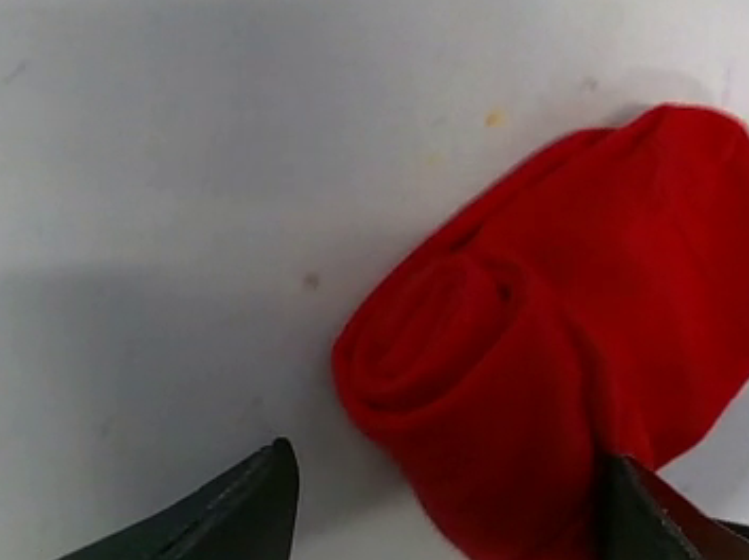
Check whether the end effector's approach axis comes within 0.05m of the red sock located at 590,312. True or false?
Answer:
True.
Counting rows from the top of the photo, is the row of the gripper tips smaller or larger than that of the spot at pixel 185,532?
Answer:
Smaller.
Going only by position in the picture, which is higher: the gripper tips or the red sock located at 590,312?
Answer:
The red sock located at 590,312.
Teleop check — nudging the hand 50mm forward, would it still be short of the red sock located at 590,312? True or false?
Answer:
False.
